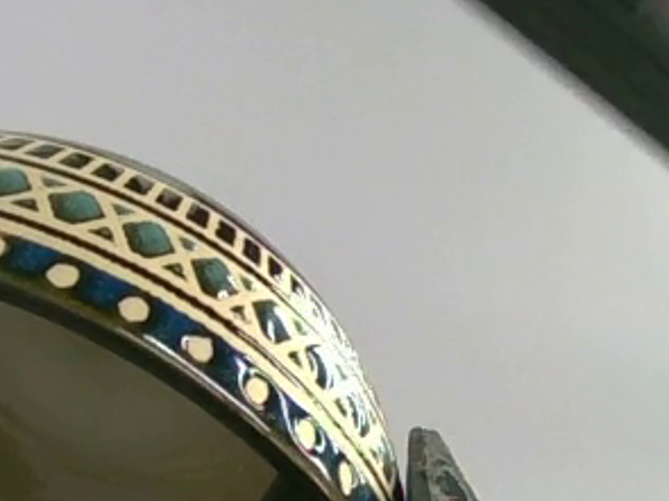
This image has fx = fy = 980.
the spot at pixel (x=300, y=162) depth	85 cm
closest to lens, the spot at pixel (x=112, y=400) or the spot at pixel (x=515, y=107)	the spot at pixel (x=112, y=400)
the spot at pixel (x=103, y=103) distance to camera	85 cm
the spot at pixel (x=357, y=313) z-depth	82 cm
